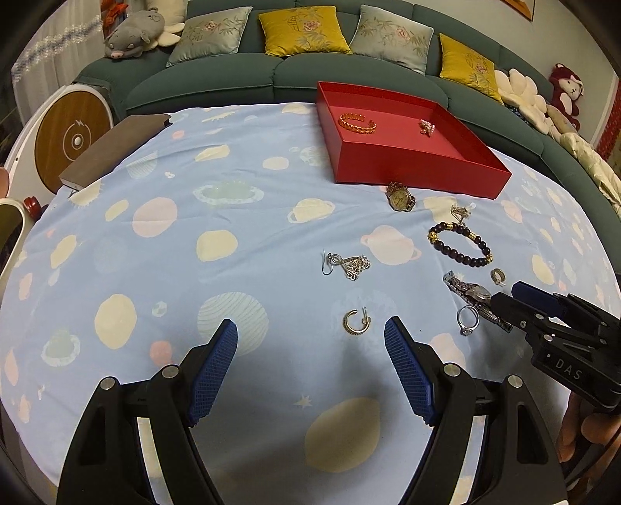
Estimate the distance between the camera and the red tray @ x=419, y=171. Answer in cm. A rough figure will do. If it isn't there, say "null".
23 centimeters
Where in the image can you see the planet-print cloth? If it isn't there, say "null".
x=194, y=233
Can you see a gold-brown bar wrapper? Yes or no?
no
Given the green sofa @ x=295, y=74 and the surface at x=336, y=319, return the one closer to the camera. If it isn't there, say "null".
the surface at x=336, y=319
